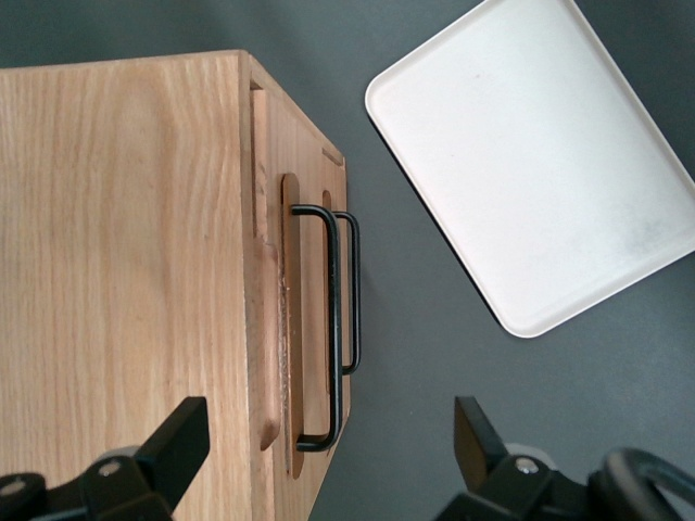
wrist view, fingers at the black handle at 310,442, up or down? Down
How far forward, along the gripper's axis, is the black handle at 310,442 from the tips of the jaws, in inches? Approximately 4.7 inches
Which side would I find the black handle at 310,442 on relative to my fingers, left or right? Left
